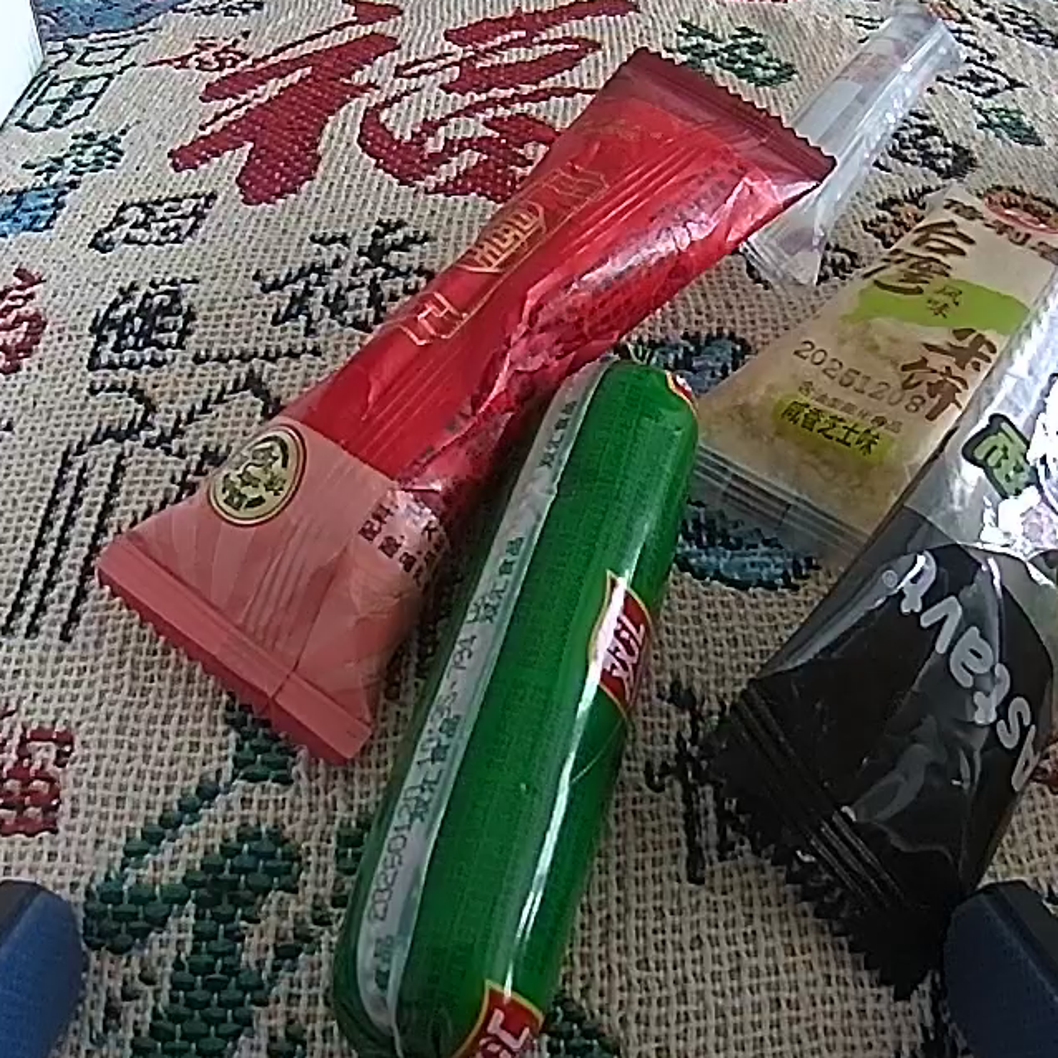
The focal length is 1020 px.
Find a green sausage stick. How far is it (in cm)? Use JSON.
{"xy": [451, 951], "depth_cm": 9.0}
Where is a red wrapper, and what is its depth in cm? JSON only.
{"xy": [286, 576], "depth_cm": 12.1}
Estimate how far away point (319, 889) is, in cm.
11.4
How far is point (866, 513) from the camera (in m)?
0.137
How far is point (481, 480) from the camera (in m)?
0.129
